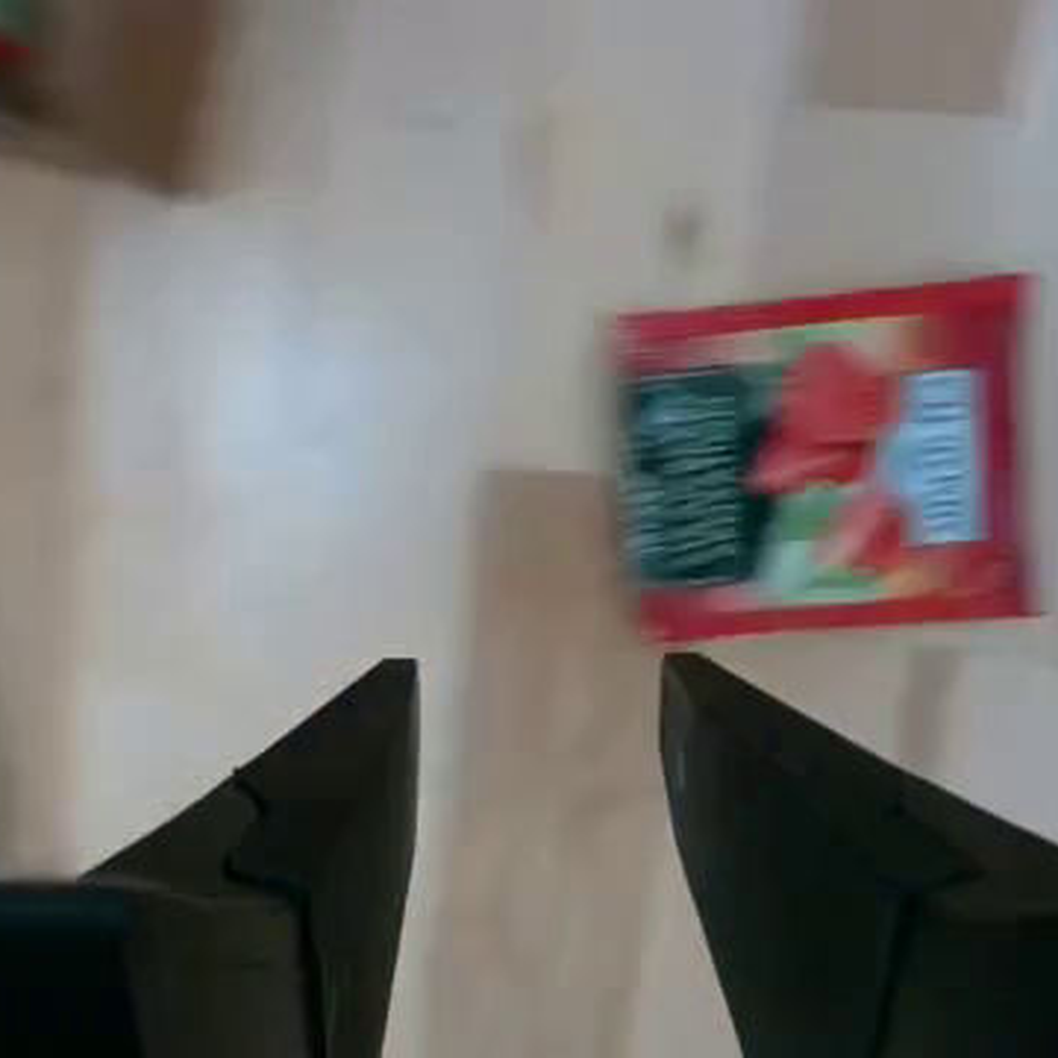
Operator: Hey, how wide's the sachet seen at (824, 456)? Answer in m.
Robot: Roughly 0.07 m.
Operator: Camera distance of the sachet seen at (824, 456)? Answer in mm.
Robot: Roughly 177 mm.
